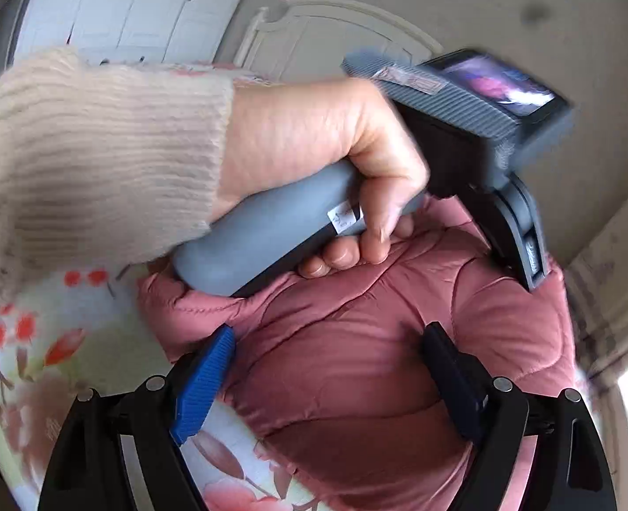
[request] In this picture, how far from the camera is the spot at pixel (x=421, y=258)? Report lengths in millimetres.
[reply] 146 mm.
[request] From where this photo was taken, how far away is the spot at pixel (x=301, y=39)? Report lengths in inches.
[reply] 48.1 in.
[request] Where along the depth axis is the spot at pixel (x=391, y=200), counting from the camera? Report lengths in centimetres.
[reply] 10.4 cm.
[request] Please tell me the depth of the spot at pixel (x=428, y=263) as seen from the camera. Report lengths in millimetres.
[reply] 145 mm.
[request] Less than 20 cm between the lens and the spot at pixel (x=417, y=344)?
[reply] Yes.
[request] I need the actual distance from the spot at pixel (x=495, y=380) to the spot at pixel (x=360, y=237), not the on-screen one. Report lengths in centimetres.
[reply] 8.8 cm.
